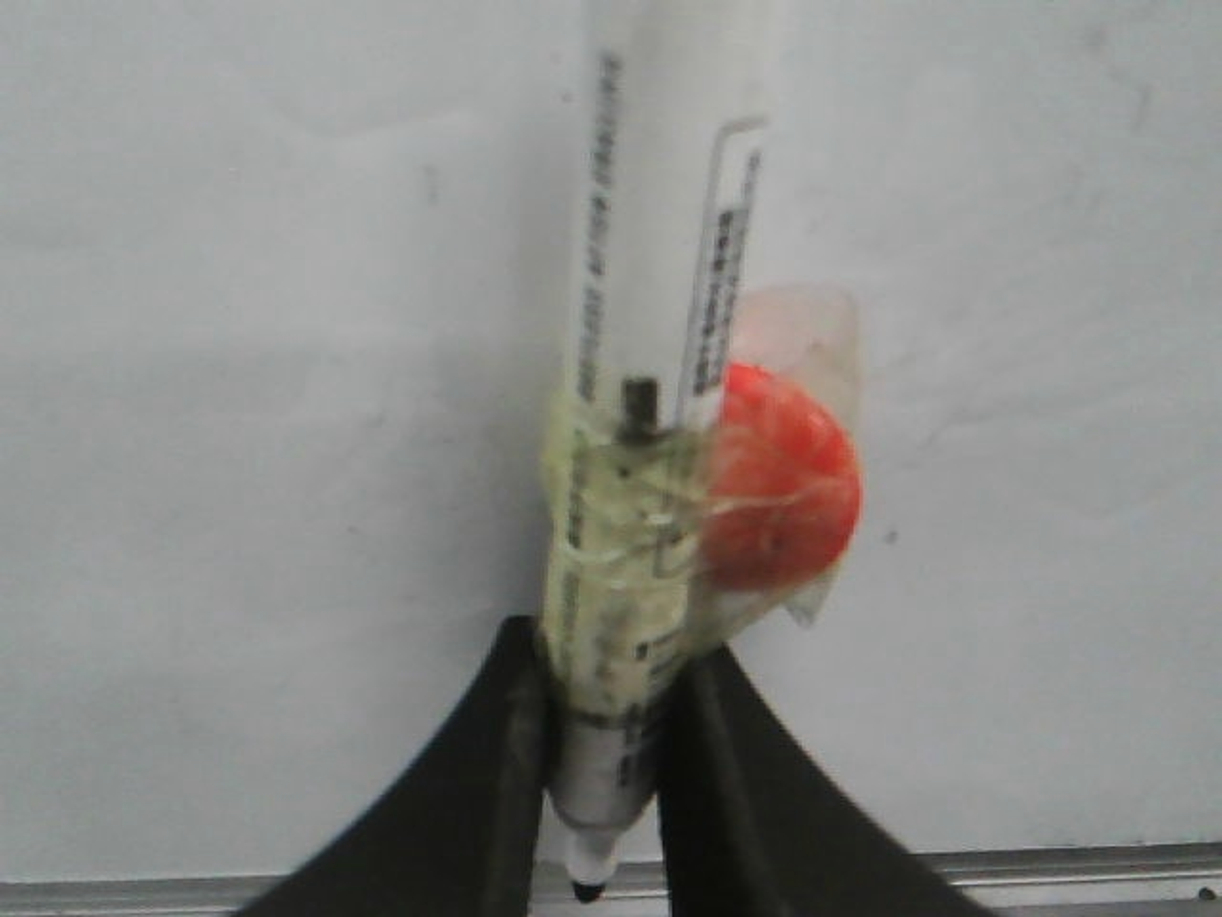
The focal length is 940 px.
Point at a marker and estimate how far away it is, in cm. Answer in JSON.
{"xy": [676, 77], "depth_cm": 6.7}
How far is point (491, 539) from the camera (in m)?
0.12
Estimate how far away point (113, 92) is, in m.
0.09
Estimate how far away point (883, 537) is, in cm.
12.3
